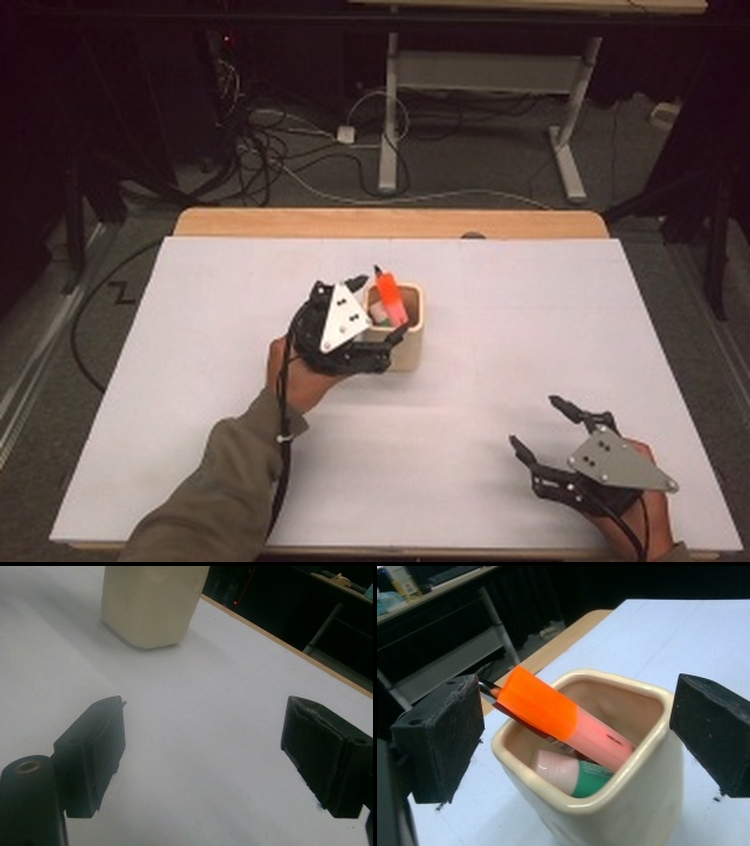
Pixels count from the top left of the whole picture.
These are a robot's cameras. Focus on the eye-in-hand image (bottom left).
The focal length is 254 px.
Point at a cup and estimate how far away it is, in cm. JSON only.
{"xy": [153, 603], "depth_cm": 23.4}
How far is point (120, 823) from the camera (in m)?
0.132
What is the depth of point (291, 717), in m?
0.091
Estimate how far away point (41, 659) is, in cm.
20.8
